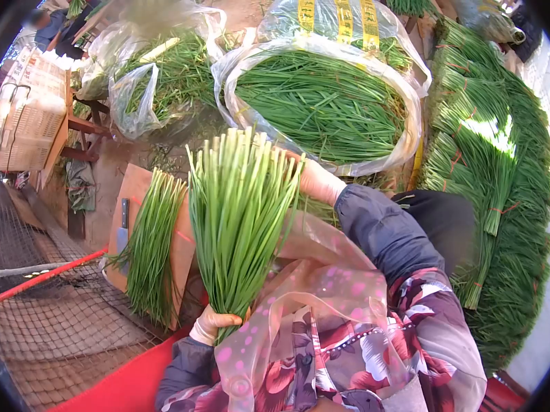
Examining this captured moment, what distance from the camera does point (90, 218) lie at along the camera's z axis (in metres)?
0.98

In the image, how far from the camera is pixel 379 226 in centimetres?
29.7

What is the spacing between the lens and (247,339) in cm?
21.7

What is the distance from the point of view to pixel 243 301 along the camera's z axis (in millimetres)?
309

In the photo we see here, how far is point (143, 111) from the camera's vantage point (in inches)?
19.60

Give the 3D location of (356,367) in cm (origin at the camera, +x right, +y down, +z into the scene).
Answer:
(8.1, 15.9, 15.0)

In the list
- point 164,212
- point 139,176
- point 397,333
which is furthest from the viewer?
point 139,176

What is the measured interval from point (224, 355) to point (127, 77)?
2.675 feet

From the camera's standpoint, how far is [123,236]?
1.900 feet

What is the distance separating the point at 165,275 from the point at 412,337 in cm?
60.3

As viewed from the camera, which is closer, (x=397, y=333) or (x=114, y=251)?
(x=397, y=333)

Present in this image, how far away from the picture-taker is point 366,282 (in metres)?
0.25

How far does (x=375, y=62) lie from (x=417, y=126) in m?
0.23

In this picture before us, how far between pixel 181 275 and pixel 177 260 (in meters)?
0.05

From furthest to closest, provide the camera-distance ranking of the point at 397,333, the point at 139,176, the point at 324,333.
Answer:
1. the point at 139,176
2. the point at 324,333
3. the point at 397,333

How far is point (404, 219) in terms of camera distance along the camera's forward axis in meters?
0.29

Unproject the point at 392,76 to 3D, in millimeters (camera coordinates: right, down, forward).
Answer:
(346, -375, 459)

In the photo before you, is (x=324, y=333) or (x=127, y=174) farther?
(x=127, y=174)

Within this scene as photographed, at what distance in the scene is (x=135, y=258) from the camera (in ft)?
1.72

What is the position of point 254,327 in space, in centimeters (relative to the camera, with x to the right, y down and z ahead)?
(-2.5, 15.1, 23.0)

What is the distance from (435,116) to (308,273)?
29.15 inches

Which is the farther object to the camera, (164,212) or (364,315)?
(164,212)

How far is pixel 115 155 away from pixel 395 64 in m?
1.43
